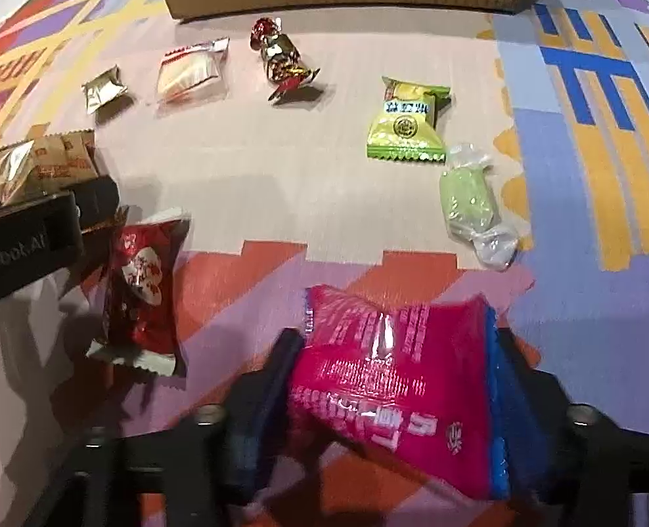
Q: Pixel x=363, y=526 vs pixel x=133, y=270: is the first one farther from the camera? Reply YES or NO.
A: NO.
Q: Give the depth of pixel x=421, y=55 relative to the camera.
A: Roughly 18.3 centimeters.
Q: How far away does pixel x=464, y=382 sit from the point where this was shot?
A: Roughly 9.1 centimeters.
